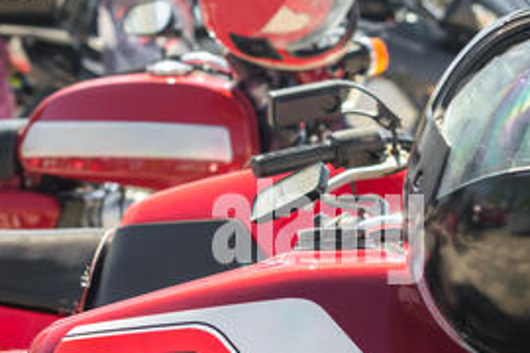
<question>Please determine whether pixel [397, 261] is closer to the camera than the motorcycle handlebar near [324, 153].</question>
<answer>Yes.</answer>
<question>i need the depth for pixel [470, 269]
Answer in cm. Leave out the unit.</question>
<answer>158.8</answer>
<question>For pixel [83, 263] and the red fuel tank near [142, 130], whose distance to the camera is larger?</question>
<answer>red fuel tank near [142, 130]</answer>
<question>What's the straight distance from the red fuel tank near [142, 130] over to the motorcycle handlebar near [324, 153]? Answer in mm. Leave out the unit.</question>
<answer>1487</answer>
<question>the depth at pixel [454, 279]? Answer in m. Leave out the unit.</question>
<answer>1.603</answer>
